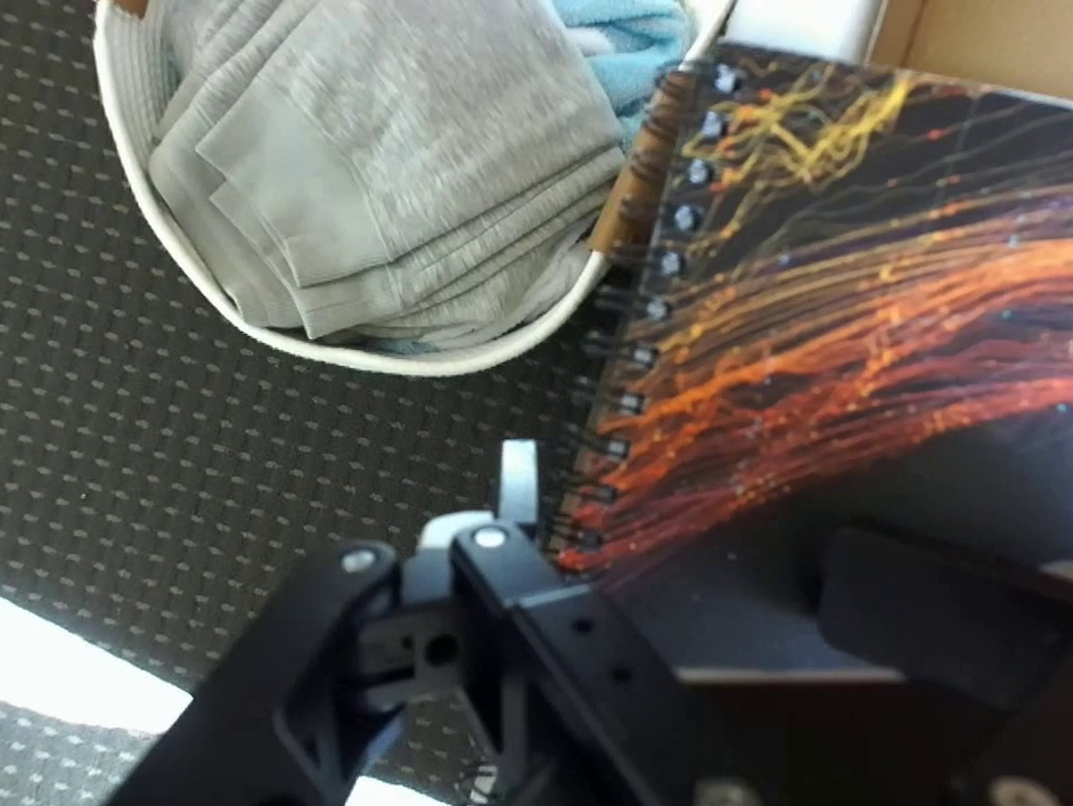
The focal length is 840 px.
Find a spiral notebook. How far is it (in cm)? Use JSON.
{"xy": [930, 345], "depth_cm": 13.5}
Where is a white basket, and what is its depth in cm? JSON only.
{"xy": [136, 92], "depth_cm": 52.8}
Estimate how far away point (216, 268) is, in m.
0.528
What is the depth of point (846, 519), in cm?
13.6
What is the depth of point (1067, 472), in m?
0.133
